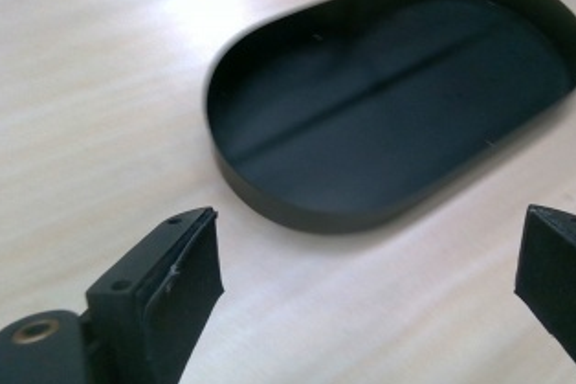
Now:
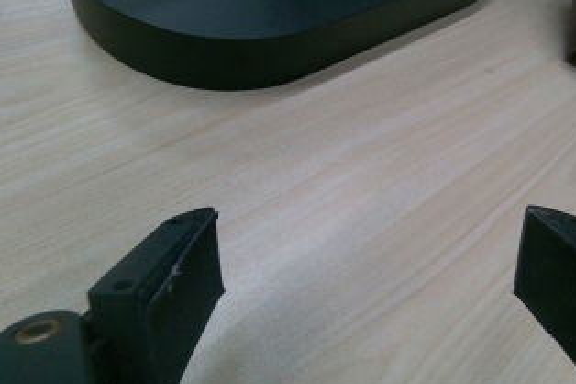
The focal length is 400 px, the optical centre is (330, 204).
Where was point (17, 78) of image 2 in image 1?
hidden
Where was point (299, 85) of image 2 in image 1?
[397, 225]
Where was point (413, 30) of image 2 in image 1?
[497, 155]
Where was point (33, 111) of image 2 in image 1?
hidden
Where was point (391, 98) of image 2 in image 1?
[477, 235]
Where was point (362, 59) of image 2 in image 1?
[451, 193]
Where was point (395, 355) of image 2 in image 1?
out of view
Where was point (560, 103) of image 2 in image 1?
out of view
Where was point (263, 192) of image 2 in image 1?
[371, 337]
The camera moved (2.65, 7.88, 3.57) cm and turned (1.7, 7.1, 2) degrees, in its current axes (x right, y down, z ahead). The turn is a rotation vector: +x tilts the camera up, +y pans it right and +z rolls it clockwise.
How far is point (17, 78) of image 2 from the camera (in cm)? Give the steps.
Match in image 1: hidden, so can't triangulate
Depth by eye ~ 17.1 cm
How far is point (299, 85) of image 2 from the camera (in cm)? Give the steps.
Match in image 1: (397, 225)
Lens distortion: small
Without the rotation = (397, 225) rotated by (-1.7, -7.1, -2) degrees = (348, 235)
Disparity in y = 235 - 85 = 150 px
Pixels from centre = 235 - 204 = 31 px
Depth = (focal length * move down - pixels from centre * move ahead) / disparity = (400 * 7.88 - 31 * 3.57) / 150 = (3152 - 110.67) / 150 = 3041.33 / 150 = 20.3 cm
